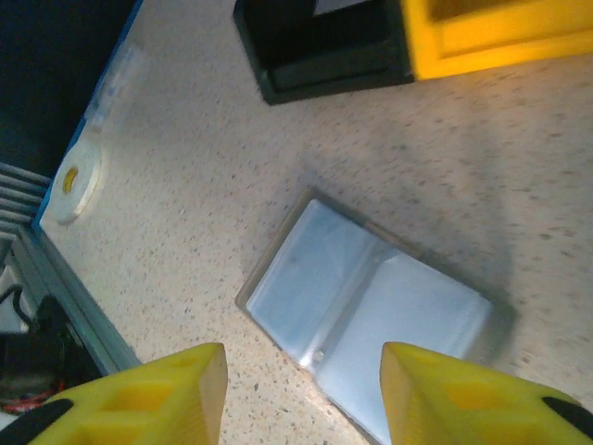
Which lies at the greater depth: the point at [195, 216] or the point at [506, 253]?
point at [195, 216]

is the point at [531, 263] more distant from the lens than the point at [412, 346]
Yes

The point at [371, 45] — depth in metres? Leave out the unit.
0.216

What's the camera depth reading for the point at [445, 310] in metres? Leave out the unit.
0.189

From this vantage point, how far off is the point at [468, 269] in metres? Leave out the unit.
0.196

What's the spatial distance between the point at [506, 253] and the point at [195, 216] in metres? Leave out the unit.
0.259

